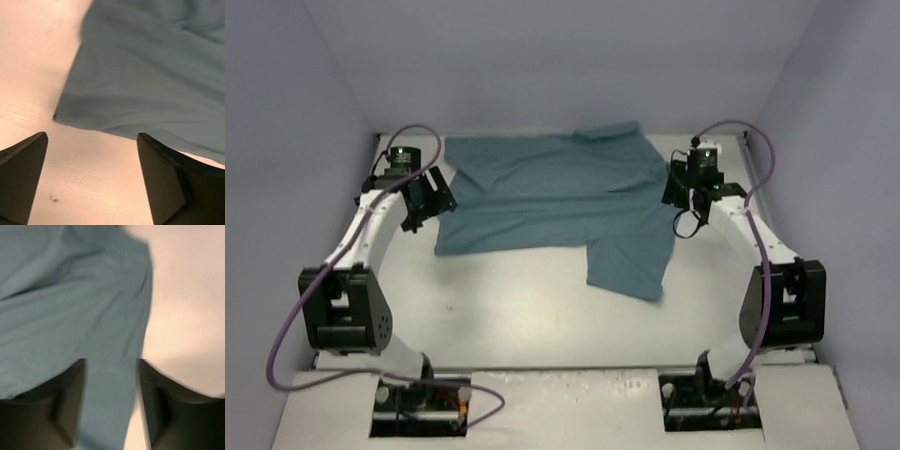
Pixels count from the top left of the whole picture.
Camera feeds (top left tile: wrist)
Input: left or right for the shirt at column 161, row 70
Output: Right.
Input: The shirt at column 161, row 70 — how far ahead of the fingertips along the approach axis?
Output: 0.140 m.
